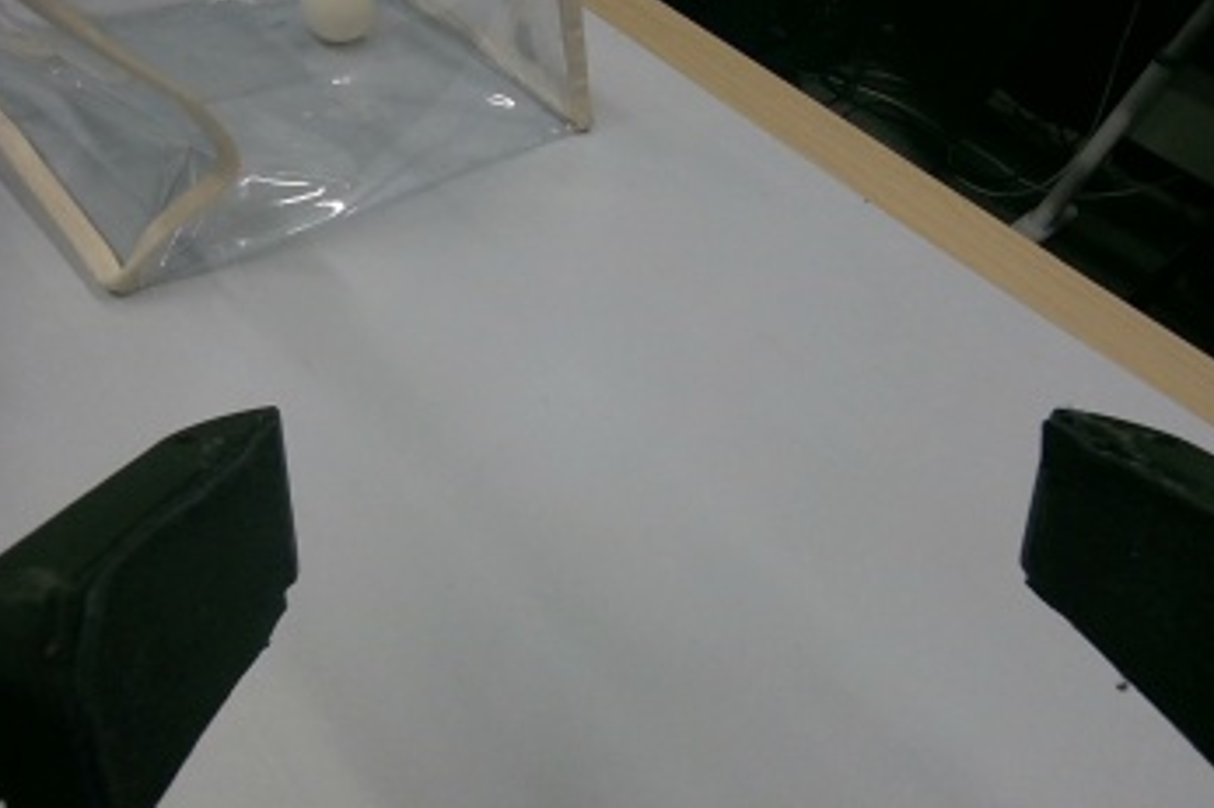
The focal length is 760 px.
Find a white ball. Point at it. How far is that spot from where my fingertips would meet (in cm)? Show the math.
Where the fingertips would meet: pixel (653, 431), depth ≈ 11.2 cm
White ball: pixel (341, 5), depth ≈ 41.1 cm
Ahead = object depth − fingertip depth = 41.1 − 11.2 = 29.9 cm
Right of the fingertips ≈ -14.6 cm
Down from the fingertips ≈ -21.4 cm
Total distance = √(ahead² + right² + down²) = √(29.9² + (-14.6)² + (-21.4)²) = 39.6 cm
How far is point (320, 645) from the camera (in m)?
0.222
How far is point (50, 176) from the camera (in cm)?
31.1
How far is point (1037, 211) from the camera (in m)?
1.531
